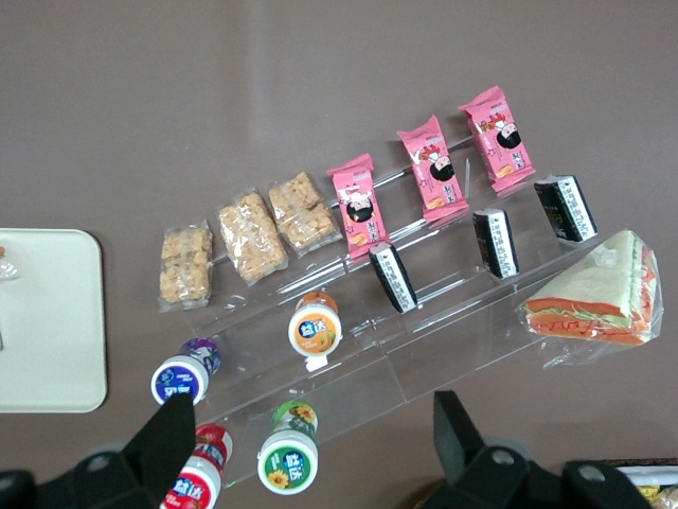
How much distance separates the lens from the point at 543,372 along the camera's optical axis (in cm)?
61.4

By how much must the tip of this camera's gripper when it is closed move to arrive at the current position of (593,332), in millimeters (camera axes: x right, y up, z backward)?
(244, -19, -224)

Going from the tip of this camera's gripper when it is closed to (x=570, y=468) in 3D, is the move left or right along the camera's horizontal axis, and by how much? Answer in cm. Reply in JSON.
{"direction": "right", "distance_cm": 6.2}

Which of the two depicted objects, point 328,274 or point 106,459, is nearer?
point 106,459

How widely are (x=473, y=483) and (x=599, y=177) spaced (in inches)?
24.60

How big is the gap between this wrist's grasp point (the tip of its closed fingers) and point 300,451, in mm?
249

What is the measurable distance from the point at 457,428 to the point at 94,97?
634 mm

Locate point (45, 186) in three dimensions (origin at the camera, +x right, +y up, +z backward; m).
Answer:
(-0.416, 0.096, -0.562)

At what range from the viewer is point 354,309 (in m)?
0.593

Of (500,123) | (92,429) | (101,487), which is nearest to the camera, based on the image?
(101,487)

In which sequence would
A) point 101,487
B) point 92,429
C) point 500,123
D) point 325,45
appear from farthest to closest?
1. point 92,429
2. point 325,45
3. point 500,123
4. point 101,487

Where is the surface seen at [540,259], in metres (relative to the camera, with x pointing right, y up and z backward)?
(0.285, -0.006, -0.588)

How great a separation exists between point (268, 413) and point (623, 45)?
72.9cm

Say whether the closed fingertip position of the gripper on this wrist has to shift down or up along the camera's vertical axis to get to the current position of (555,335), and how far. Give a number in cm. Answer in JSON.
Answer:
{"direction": "down", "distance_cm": 3.1}

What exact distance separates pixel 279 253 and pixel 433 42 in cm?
35.9

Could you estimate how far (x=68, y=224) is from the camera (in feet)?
1.866

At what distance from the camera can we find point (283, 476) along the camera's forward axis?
371 millimetres

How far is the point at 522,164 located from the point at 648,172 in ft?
0.746

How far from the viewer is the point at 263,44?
55.2 cm

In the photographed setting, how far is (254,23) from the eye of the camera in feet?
1.802

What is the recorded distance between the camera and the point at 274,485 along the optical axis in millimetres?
372

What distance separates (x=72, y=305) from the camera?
22.77 inches

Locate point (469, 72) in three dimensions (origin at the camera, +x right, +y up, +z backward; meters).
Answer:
(0.175, 0.254, -0.564)

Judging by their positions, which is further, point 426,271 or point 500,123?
point 426,271

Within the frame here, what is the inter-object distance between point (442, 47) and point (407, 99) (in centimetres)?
8.5

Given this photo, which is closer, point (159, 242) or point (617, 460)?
point (159, 242)

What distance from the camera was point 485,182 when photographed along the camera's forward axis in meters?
0.576
